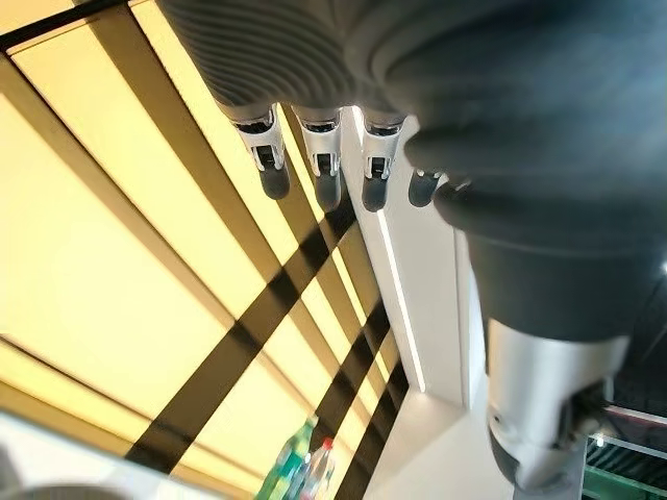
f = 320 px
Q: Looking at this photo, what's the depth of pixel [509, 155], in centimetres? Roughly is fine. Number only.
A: 6
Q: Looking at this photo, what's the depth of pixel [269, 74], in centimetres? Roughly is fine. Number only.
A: 8
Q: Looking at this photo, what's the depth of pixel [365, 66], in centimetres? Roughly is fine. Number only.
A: 6
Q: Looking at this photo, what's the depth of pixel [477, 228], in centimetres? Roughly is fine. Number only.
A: 7
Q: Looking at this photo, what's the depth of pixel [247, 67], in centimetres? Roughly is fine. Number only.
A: 8
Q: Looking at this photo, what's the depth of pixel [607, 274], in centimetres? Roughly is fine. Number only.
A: 7
